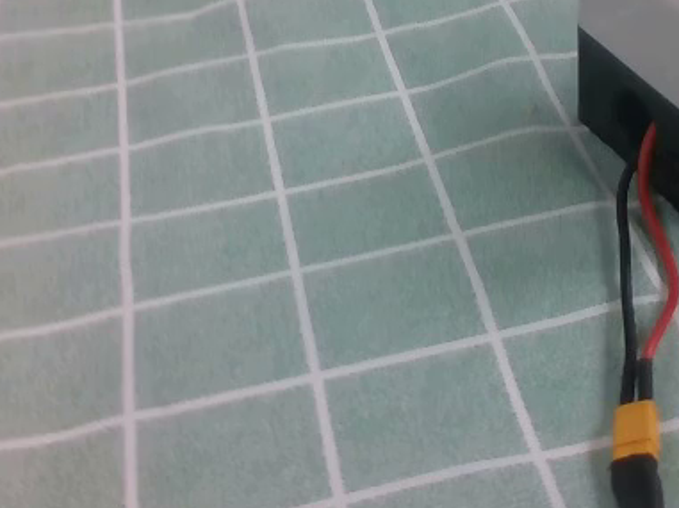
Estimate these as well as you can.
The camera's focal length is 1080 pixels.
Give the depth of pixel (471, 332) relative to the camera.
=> It's 29.1 centimeters away.
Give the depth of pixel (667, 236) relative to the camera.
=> It's 30.6 centimeters away.
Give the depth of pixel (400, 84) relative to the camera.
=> It's 37.9 centimeters away.
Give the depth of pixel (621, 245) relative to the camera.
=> It's 30.4 centimeters away.
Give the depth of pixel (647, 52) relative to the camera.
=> It's 29.1 centimeters away.
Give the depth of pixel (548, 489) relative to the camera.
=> It's 25.2 centimeters away.
